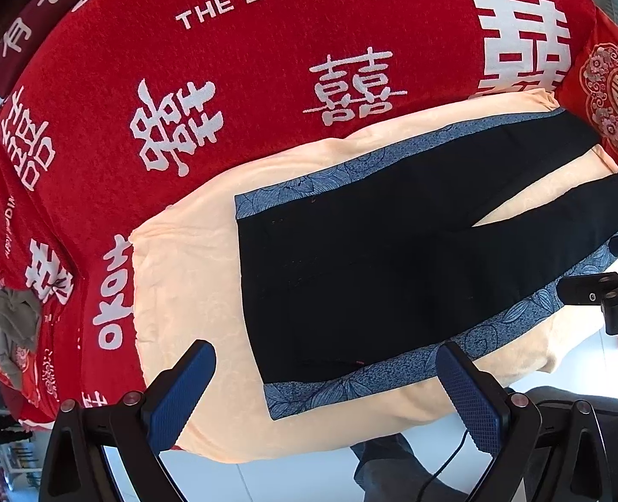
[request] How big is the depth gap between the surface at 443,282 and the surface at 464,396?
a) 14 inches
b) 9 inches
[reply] b
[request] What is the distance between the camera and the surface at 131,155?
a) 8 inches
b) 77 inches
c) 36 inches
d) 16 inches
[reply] d
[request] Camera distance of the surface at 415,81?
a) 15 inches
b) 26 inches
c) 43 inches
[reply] a
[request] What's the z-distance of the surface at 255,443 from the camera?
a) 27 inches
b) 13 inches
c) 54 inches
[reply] b
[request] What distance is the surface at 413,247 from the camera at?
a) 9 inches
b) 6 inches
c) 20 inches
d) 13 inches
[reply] d
